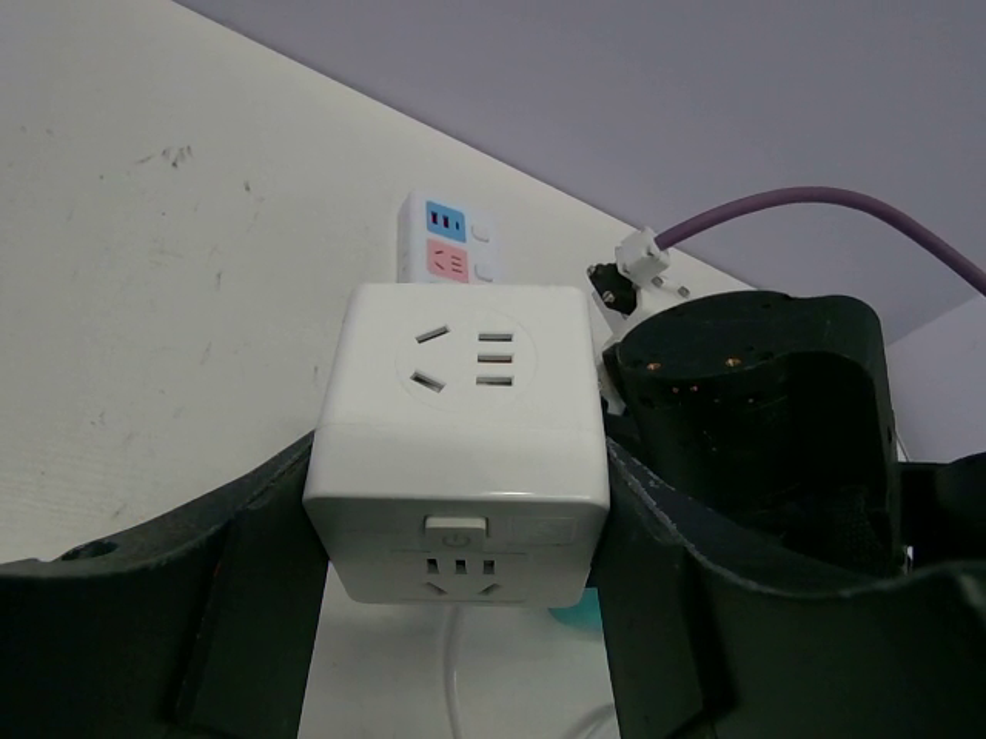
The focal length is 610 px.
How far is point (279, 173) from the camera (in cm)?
45.5
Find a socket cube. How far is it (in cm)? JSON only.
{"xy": [455, 385], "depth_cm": 12.5}
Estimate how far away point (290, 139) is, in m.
0.480
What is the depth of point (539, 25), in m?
0.509
